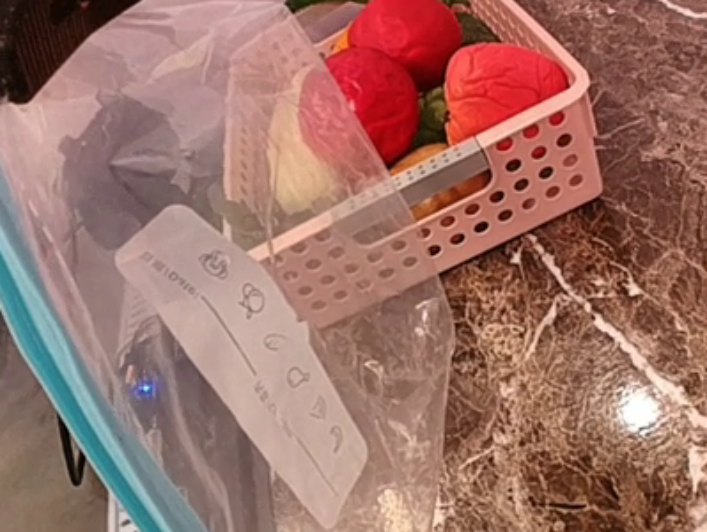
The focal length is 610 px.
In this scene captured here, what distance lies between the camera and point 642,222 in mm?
303

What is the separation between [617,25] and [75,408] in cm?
46.2

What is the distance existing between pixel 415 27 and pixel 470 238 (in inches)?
5.78

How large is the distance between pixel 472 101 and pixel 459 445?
6.45 inches

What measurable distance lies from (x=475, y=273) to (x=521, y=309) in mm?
39

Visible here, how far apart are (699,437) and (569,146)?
0.155 meters

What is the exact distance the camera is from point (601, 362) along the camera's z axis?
0.879 ft

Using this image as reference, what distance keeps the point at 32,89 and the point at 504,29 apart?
1.180 ft

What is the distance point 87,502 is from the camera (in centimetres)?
37.4

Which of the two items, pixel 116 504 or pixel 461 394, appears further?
pixel 116 504

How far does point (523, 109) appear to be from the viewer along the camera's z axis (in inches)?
10.81

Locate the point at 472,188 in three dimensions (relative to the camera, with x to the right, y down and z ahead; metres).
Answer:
(0.060, -0.039, 0.304)

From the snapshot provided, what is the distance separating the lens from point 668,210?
0.298m

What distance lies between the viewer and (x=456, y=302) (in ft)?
1.091

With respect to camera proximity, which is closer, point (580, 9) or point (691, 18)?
point (691, 18)

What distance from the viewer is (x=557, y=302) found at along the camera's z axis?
11.82 inches

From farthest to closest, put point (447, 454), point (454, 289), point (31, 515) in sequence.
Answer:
1. point (31, 515)
2. point (454, 289)
3. point (447, 454)

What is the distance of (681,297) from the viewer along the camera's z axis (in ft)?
0.872

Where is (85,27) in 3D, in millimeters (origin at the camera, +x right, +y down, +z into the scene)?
(-53, -49, 108)

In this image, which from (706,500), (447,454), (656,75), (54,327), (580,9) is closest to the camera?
(54,327)

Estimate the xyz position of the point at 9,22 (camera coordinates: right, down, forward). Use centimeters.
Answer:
(-5.2, -3.8, 7.8)

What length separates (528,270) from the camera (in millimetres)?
322

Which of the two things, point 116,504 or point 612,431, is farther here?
point 116,504
